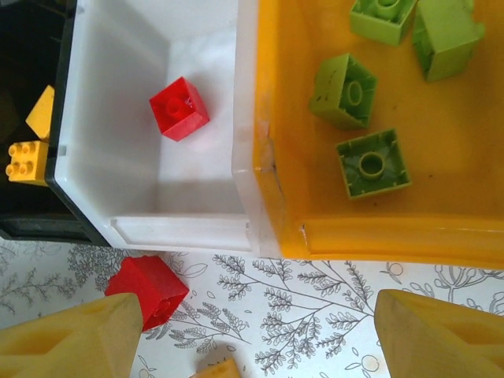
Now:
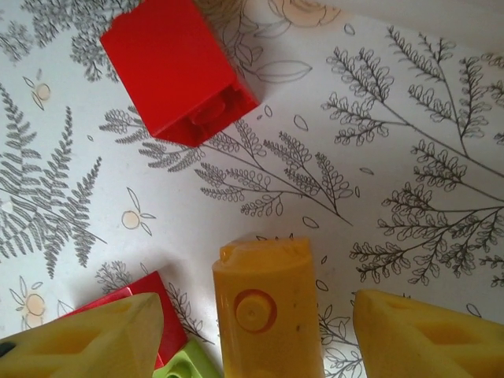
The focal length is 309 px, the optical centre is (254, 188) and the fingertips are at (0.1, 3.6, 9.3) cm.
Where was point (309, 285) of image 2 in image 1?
out of view
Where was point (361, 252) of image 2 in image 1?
[260, 358]
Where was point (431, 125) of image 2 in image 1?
[268, 279]
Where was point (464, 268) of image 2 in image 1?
[310, 352]
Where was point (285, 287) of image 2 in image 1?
out of view
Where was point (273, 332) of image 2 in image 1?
out of view
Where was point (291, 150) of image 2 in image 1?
[210, 311]
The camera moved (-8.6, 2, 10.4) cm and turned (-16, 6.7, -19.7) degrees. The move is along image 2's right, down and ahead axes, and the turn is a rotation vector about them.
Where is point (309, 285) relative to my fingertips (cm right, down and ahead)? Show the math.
Match in image 1: out of view, so can't triangulate
Estimated depth: about 9.6 cm
Right of the camera = (x - centre x) * depth / focal length = (309 - 254) * 9.6 / 309 = 1.7 cm
Down from the camera = (y - centre y) * depth / focal length = (285 - 188) * 9.6 / 309 = 3.0 cm
From the fingertips = (right, down, depth) - fingertips = (1.7, 3.0, 9.6) - (0.1, 3.6, 9.3) = (1.6, -0.6, 0.3) cm
Between the fingers? yes
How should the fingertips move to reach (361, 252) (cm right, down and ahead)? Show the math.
Match in image 1: (260, 358)
Lens distortion: small
Corrected for the turn = (260, 358) rotated by (16, -6.7, 19.7) degrees = (187, 248)
Disparity in x = 187 - 361 = -174 px
Pixels from centre = 187 - 254 = -67 px
Depth = (focal length * move right - pixels from centre * move ahead) / disparity = (309 * (-8.6) - (-67) * 10.4) / (-174) = (-2657.4 - (-696.8)) / (-174) = -1960.6 / (-174) = 11.3 cm
Right of the camera = (x - centre x) * depth / focal length = (361 - 254) * 11.3 / 309 = 3.9 cm
Down from the camera = (y - centre y) * depth / focal length = (252 - 188) * 11.3 / 309 = 2.3 cm
From the fingertips = (right, down, depth) - fingertips = (3.9, 2.3, 11.3) - (0.1, 3.6, 9.3) = (3.8, -1.3, 2.0) cm
Between the fingers? no
